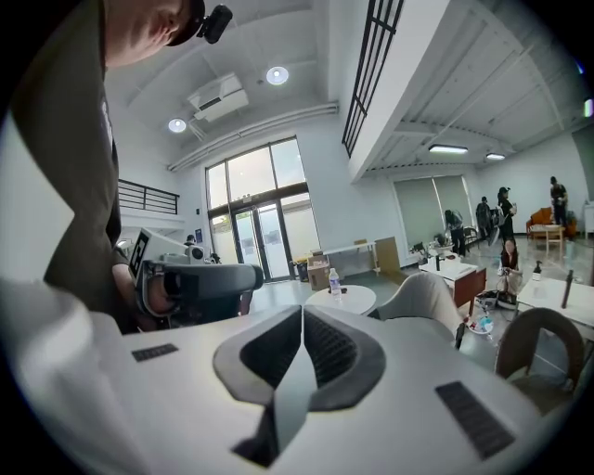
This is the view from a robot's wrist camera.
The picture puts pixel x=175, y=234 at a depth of 4.00 meters.
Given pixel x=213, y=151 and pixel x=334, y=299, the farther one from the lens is pixel x=213, y=151.
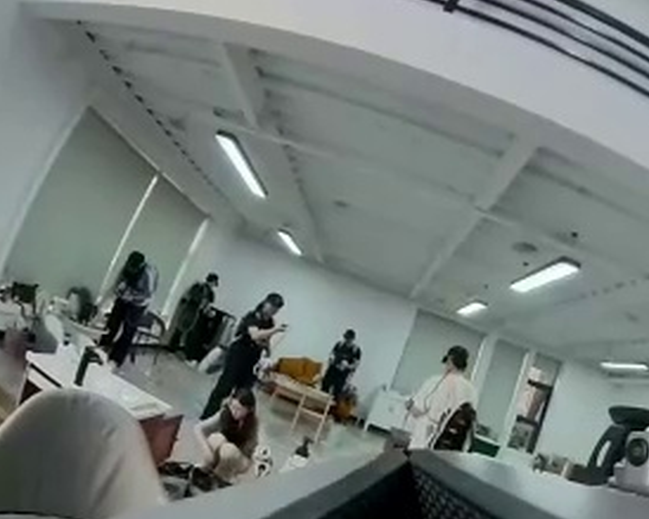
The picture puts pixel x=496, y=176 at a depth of 2.23 meters.
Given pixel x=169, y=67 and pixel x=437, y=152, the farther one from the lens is pixel x=169, y=67.
